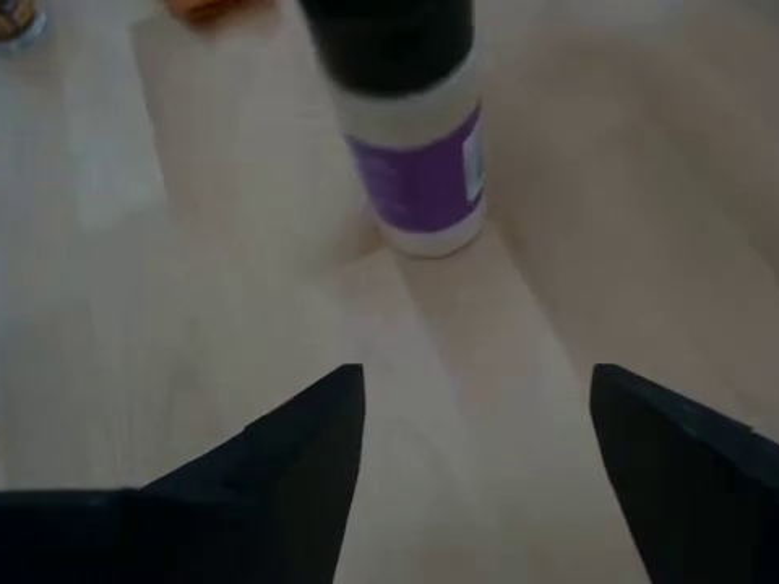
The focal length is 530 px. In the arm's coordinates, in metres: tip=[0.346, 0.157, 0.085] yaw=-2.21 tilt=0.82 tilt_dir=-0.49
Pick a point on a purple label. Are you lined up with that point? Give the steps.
Purple label: pixel (426, 180)
Spot straight below the gripper: (497, 453)
Gap right in the picture ~ -0.016 m
Gap up in the picture ~ 0.077 m
Picture right, in the arm's axes = (cos(yaw), sin(yaw)) = (cos(-2.21), sin(-2.21)) = (-0.597, -0.803)
Picture up, in the arm's axes = (-sin(yaw), cos(yaw)) = (0.803, -0.597)
Move = gap right * picture right + gap up * picture up = -0.016 * (-0.597, -0.803) + 0.077 * (0.803, -0.597) = (0.071, -0.033) m
New position = tip + move = (0.346, 0.157) + (0.071, -0.033) = (0.417, 0.124) m
Length of the move = sqrt(0.071**2 + (-0.033)**2) = 0.078 m
Lined up (within 0.02 m)? 0.078 >= 0.02, so no
